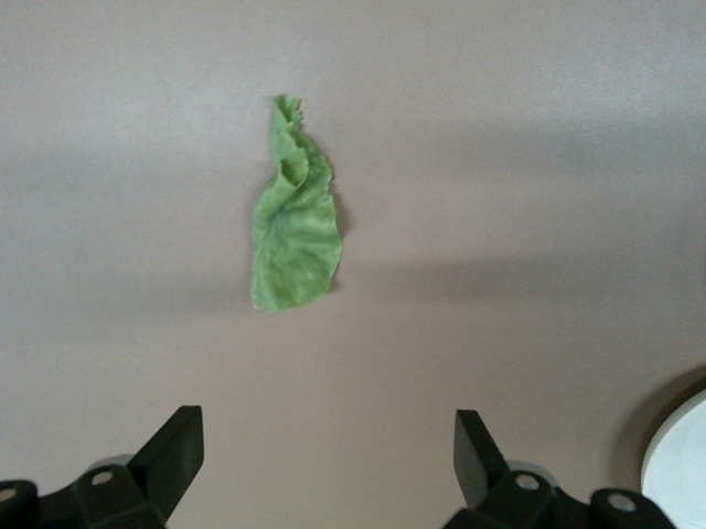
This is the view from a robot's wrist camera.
How long is a straight line from the fingertips to the lettuce located at (291, 237)?

17.2 cm

